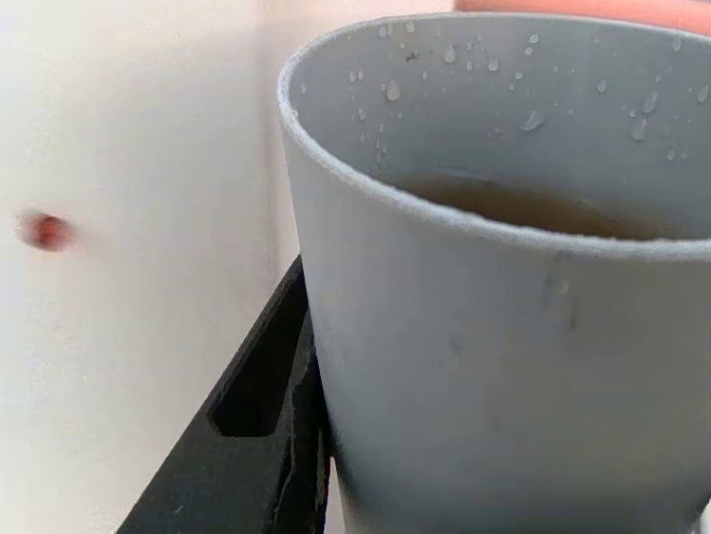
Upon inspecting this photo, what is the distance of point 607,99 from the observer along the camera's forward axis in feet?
0.363

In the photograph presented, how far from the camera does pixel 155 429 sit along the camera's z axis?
0.544 feet

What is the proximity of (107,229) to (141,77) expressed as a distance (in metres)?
0.032

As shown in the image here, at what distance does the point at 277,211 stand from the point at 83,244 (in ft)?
0.129

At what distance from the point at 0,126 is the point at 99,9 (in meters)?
0.028

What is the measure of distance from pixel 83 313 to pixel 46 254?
1.6 cm

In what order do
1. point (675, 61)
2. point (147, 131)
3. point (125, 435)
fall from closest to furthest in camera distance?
point (675, 61)
point (147, 131)
point (125, 435)

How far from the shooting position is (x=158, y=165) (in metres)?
0.127

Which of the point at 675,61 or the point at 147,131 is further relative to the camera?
the point at 147,131

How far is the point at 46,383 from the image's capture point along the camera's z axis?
0.509ft

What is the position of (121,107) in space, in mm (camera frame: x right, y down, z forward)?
(-42, -29, 120)

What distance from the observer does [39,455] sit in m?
0.171

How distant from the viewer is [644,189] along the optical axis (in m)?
0.111

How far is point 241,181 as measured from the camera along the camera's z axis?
0.445ft

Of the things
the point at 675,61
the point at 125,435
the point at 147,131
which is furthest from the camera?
the point at 125,435

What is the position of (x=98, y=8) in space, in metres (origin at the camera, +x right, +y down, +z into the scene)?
(-0.042, -0.043, 0.110)

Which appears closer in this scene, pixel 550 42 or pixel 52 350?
pixel 550 42

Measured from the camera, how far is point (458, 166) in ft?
0.400

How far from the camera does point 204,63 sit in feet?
0.394

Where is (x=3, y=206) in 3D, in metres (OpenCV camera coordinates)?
(-0.066, -0.011, 0.128)

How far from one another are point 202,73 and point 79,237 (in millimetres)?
42
